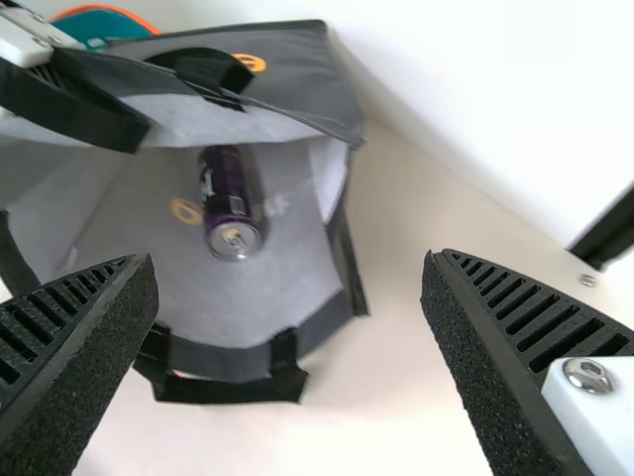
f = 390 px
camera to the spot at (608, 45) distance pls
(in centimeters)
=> Maybe 29.4 centimeters.
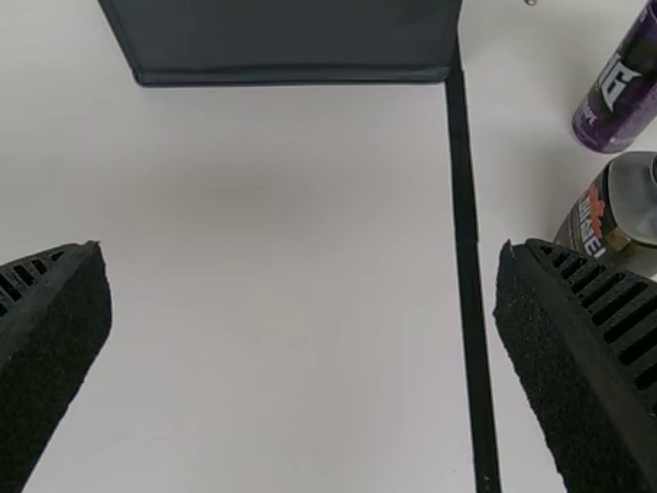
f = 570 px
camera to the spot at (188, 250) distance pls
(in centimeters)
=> Maybe 46.4 centimeters.
